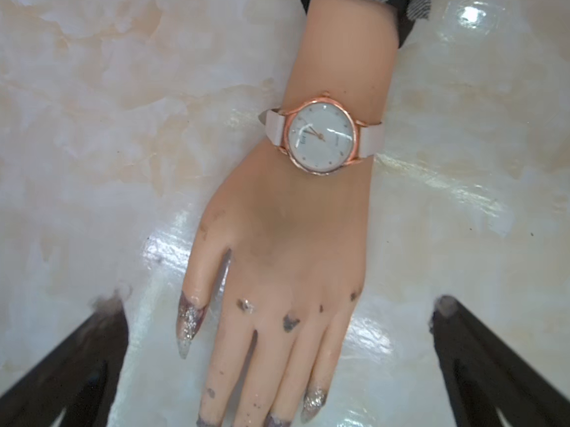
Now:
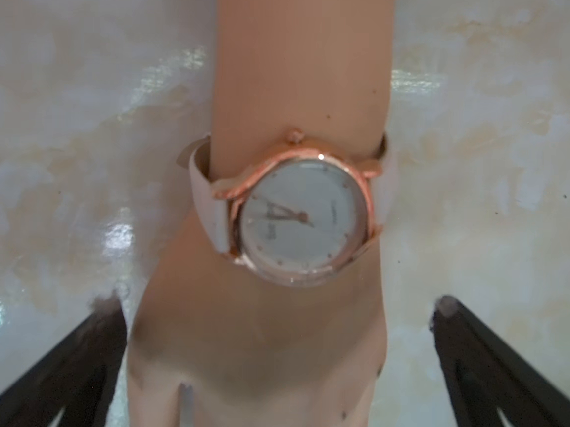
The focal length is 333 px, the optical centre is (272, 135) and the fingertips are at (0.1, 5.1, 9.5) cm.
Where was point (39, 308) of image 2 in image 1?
[155, 188]
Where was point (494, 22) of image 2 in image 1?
[481, 88]
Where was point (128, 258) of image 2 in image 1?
[212, 174]
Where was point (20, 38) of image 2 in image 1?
[196, 34]
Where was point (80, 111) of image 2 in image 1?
[213, 79]
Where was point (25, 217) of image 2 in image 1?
[166, 131]
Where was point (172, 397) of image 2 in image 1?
[220, 252]
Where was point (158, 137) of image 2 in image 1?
[250, 105]
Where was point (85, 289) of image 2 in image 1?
[182, 185]
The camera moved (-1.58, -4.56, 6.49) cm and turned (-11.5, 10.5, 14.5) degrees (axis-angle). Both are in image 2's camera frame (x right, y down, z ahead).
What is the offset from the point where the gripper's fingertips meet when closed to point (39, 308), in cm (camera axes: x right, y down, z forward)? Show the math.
Match in image 1: (155, 188)
Lens distortion: small
Corrected for the turn = (155, 188) rotated by (11.5, -10.5, -14.5) degrees = (95, 160)
Disparity in y = 160 − 308 = -148 px
Pixels from centre = 160 − 135 = 25 px
Depth = (focal length × move down − pixels from centre × move ahead) / disparity = (333 × (-4.56) − 25 × 6.49) / (-148) = (-1518.48 − 162.25) / (-148) = -1680.73 / (-148) = 11.4 cm
Right of the camera ≈ -8.0 cm
Down from the camera ≈ 5.6 cm
From the fingertips = (right, down, depth) − fingertips = (-8.0, 5.6, 11.4) − (0.1, 5.1, 9.5) = (-8.1, 0.5, 1.9) cm
Between the fingers? no
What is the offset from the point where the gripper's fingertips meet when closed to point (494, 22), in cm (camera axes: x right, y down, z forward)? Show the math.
Match in image 1: (481, 88)
Lens distortion: small
Corrected for the turn = (481, 88) rotated by (11.5, -10.5, -14.5) degrees = (389, -18)
Disparity in x = 389 − 494 = -105 px
Pixels from centre = 389 − 272 = 117 px
Depth = (focal length × move right − pixels from centre × move ahead) / disparity = (333 × (-1.58) − 117 × 6.49) / (-105) = (-526.14 − 759.33) / (-105) = -1285.47 / (-105) = 12.2 cm
Right of the camera ≈ 8.1 cm
Down from the camera ≈ -3.8 cm
From the fingertips = (right, down, depth) − fingertips = (8.1, -3.8, 12.2) − (0.1, 5.1, 9.5) = (8.0, -8.9, 2.7) cm
Between the fingers? no
